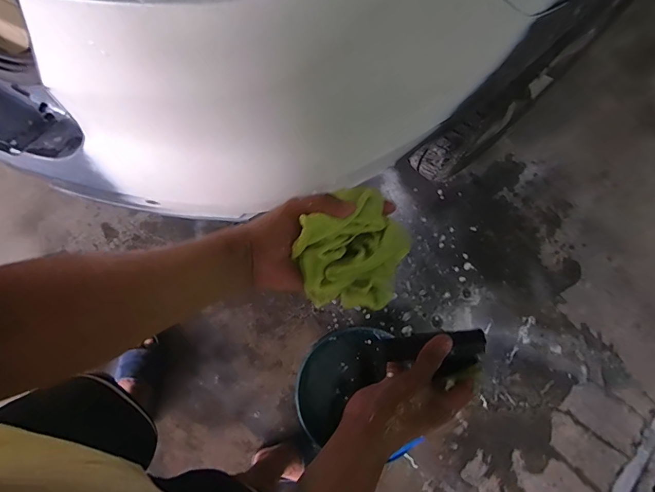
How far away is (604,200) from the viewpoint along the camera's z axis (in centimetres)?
142.4

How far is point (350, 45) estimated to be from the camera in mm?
335

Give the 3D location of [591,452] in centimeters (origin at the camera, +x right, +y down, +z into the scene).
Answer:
(85.3, 66.5, 126.0)

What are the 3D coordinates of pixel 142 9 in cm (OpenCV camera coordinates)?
(-13.2, -16.9, 27.8)

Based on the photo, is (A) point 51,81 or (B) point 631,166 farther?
(B) point 631,166

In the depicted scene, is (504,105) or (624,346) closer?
(504,105)

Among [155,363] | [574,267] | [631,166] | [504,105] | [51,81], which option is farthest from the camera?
[631,166]

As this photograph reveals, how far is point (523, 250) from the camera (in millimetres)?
1324

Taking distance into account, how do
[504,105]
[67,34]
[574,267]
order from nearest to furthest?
[67,34] < [504,105] < [574,267]

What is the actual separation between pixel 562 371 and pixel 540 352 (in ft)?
0.30

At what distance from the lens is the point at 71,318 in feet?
1.01

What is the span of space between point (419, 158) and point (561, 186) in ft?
2.42

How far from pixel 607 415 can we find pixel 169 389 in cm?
138.9

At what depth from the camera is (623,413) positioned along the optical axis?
127.2cm

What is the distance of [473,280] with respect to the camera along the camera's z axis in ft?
4.21

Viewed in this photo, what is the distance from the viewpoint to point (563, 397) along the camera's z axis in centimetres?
126.2

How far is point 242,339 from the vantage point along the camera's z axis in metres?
1.23

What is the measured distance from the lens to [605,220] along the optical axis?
1.42 meters

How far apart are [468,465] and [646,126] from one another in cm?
147.0

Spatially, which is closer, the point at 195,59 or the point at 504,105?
the point at 195,59

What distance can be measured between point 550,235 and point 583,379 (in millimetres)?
488

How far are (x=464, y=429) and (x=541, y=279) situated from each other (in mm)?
585

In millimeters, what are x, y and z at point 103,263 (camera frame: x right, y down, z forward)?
(-186, 14, 324)
